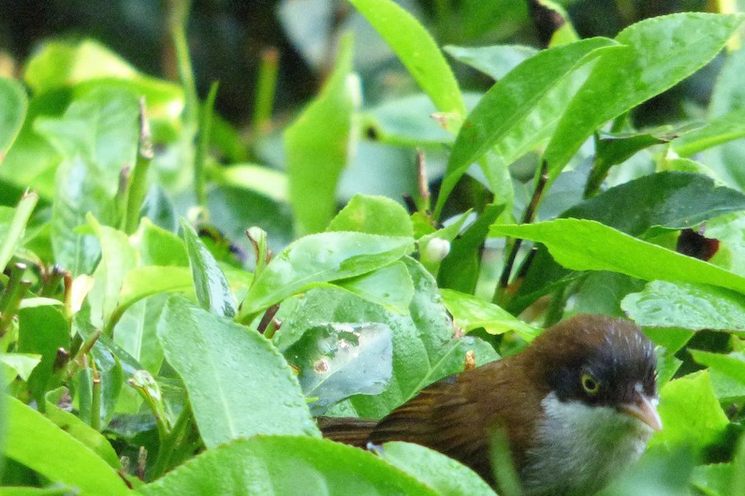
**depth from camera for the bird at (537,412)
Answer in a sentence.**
It's roughly 17.6 inches from the lens.

